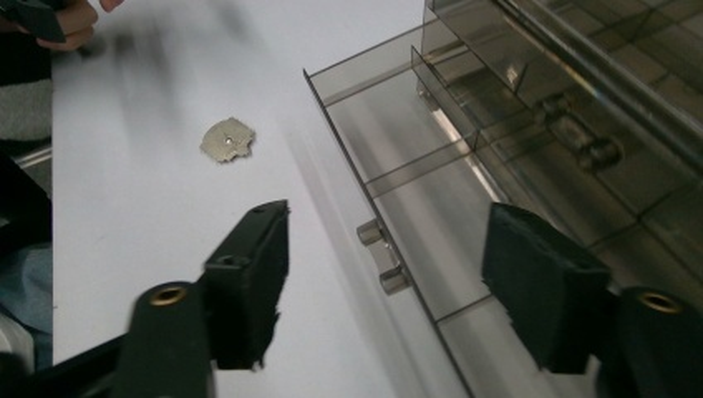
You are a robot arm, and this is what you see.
Can you tell me which is farther away, point (407,97) or point (630,126)? Answer in JSON.
=> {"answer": "point (407,97)"}
How far does point (309,315) lie from the point of view of this shot (centimeters)? Roughly is fine. Answer in JSON.
=> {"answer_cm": 20}
What is the Euclidean distance between point (252,181) and point (504,189) (centimeters)? Roughly is fine. Answer in JSON.
=> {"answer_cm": 16}
